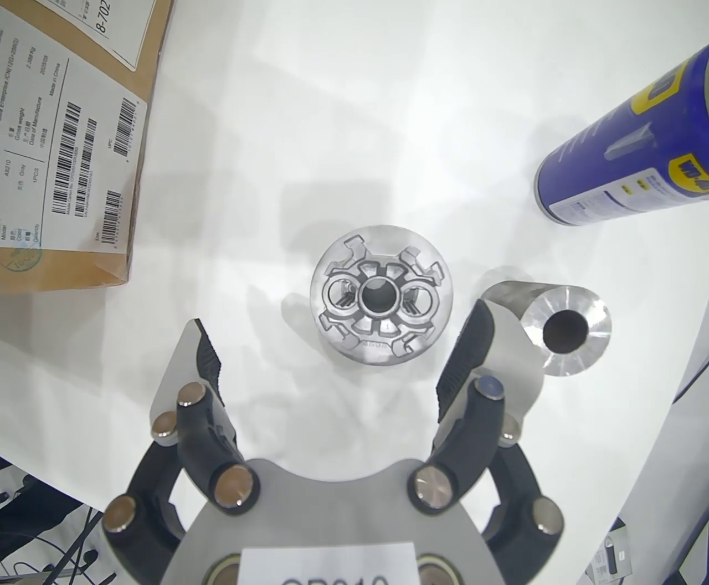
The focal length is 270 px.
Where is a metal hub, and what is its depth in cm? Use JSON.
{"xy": [380, 307], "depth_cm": 10.8}
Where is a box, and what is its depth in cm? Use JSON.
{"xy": [77, 63], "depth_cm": 12.3}
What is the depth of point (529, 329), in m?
0.11
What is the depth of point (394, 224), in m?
0.16
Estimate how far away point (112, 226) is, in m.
0.17
